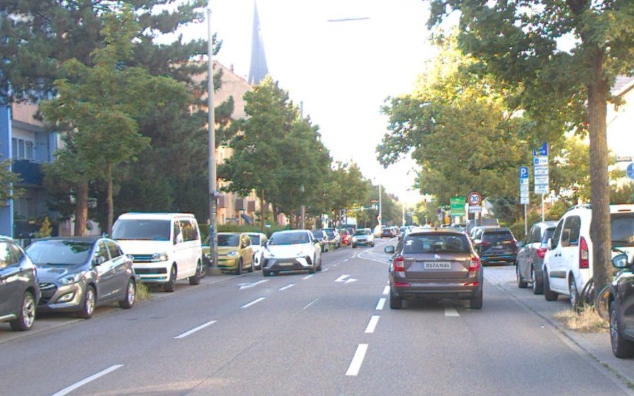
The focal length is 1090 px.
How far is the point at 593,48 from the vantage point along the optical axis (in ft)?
52.7

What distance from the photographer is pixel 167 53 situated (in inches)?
1651

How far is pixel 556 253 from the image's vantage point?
20.6 m

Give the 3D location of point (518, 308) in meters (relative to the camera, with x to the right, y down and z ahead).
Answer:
(3.69, 1.93, 19.75)

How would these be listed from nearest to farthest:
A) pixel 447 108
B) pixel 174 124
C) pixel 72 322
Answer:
1. pixel 72 322
2. pixel 174 124
3. pixel 447 108

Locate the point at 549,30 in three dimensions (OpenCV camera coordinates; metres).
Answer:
(3.67, -2.53, 17.04)

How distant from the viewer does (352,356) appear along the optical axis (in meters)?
12.8

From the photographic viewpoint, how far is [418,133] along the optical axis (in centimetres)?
5919

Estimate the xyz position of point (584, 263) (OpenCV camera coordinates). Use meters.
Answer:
(4.60, 1.07, 18.39)

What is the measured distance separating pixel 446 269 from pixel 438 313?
2.53 feet

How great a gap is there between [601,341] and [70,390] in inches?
271

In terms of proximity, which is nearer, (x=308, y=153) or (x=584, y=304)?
(x=584, y=304)

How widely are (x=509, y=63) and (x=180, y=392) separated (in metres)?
9.69

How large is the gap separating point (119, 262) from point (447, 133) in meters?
31.1

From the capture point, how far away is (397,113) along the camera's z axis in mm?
60477

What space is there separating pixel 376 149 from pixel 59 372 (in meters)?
52.0

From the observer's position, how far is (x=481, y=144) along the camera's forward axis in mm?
54057

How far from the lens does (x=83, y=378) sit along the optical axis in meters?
12.0

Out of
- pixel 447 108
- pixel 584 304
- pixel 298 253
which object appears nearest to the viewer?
pixel 584 304

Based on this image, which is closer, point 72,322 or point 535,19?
point 535,19

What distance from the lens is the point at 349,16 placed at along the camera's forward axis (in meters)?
35.5

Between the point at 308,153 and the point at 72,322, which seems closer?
the point at 72,322

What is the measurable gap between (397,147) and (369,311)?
142 ft
